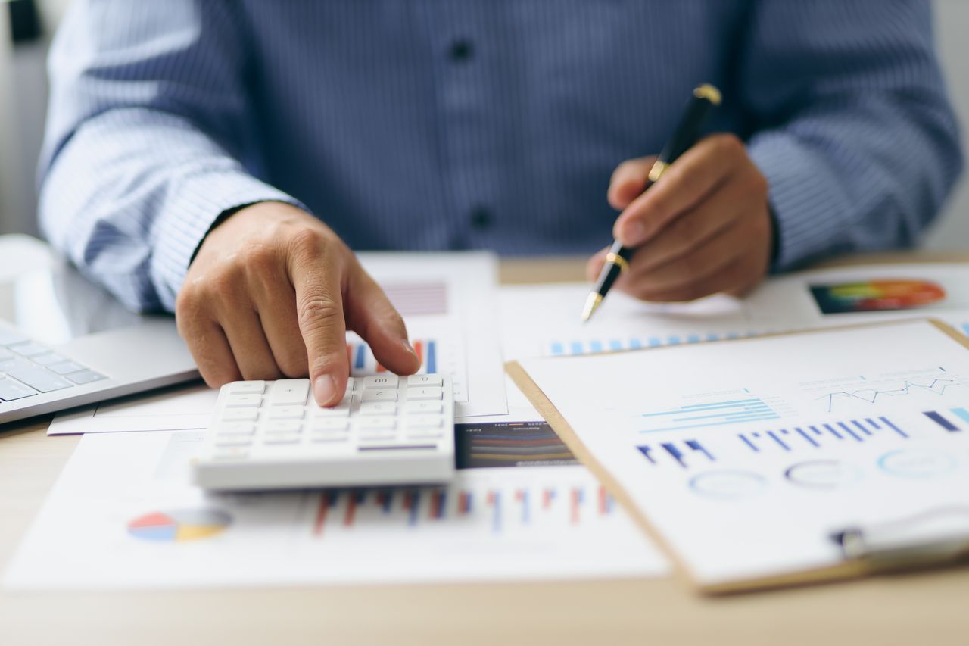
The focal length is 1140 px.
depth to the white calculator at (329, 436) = 499mm
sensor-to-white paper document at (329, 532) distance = 472mm
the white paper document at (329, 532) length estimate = 251mm
